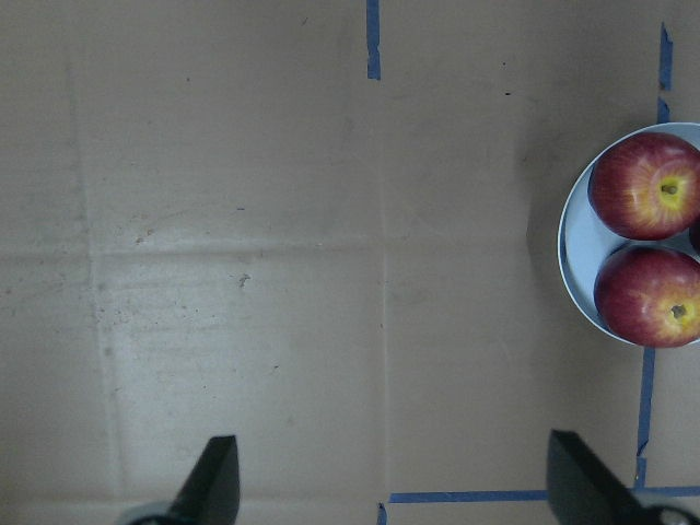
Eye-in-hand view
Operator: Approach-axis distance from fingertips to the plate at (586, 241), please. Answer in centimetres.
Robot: about 26.2cm
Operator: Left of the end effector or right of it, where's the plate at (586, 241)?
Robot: right
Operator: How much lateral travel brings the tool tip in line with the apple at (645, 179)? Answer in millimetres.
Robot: right: 188mm
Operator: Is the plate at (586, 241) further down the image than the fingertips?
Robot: no
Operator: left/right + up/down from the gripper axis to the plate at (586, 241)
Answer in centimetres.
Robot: right: 17.7cm, then up: 5.0cm
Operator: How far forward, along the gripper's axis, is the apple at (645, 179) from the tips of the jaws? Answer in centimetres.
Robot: about 20.0cm
